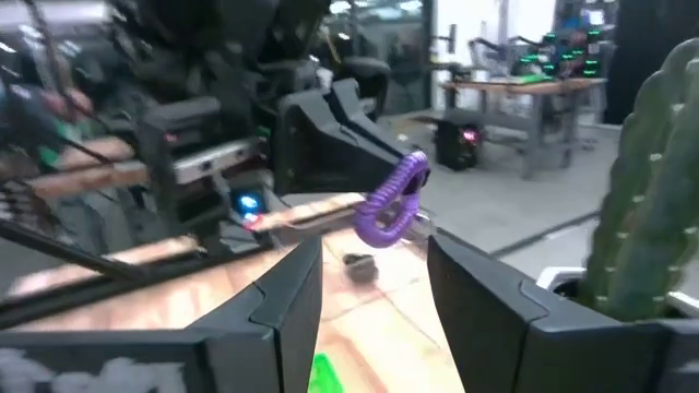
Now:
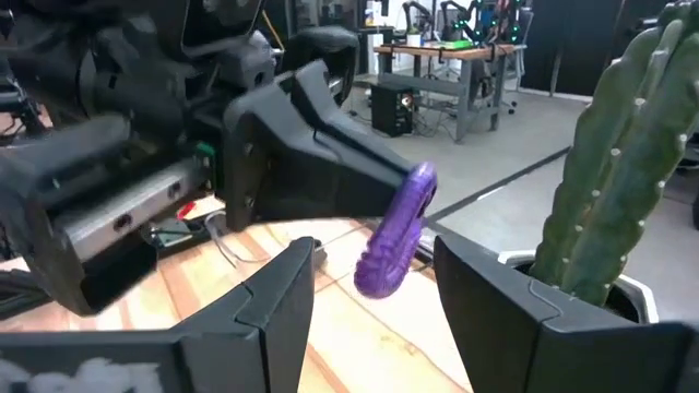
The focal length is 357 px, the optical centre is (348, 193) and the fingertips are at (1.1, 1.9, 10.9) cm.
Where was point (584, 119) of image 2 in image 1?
[629, 128]
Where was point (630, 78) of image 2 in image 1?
[669, 86]
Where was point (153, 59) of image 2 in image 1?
[238, 70]
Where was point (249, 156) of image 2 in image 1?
[293, 136]
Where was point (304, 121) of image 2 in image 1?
[334, 118]
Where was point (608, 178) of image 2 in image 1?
[652, 183]
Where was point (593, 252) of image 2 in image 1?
[640, 261]
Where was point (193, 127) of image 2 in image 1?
[258, 114]
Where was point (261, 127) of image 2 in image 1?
[303, 116]
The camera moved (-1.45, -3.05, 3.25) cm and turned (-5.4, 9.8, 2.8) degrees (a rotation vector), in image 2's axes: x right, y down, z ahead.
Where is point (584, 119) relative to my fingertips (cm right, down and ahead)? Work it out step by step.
Match in image 1: (629, 128)
Lens distortion: small
With the camera's turn undone = (629, 128) rotated by (5.4, -9.8, -2.8) degrees = (542, 90)
Disparity in x = 542 - 584 = -42 px
Pixels from centre = 542 - 348 = 194 px
Depth = (focal length × move right - pixels from centre × move ahead) / disparity = (357 × (-1.45) - 194 × 3.25) / (-42) = (-517.65 - 630.5) / (-42) = -1148.15 / (-42) = 27.3 cm
Right of the camera ≈ 18.3 cm
Down from the camera ≈ -5.8 cm
Offset = (right, down, depth) - fingertips = (18.3, -5.8, 27.3) - (1.1, 1.9, 10.9) = (17.2, -7.7, 16.4) cm
Between the fingers? no
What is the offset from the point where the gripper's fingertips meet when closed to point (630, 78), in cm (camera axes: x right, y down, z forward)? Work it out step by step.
Match in image 1: (669, 86)
Lens distortion: small
With the camera's turn undone = (669, 86) rotated by (5.4, -9.8, -2.8) degrees = (575, 51)
Disparity in x = 575 - 630 = -55 px
Pixels from centre = 575 - 348 = 227 px
Depth = (focal length × move right - pixels from centre × move ahead) / disparity = (357 × (-1.45) - 227 × 3.25) / (-55) = (-517.65 - 737.75) / (-55) = -1255.4 / (-55) = 22.8 cm
Right of the camera ≈ 18.3 cm
Down from the camera ≈ -7.5 cm
Offset = (right, down, depth) - fingertips = (18.3, -7.5, 22.8) - (1.1, 1.9, 10.9) = (17.2, -9.4, 11.9) cm
Between the fingers? no
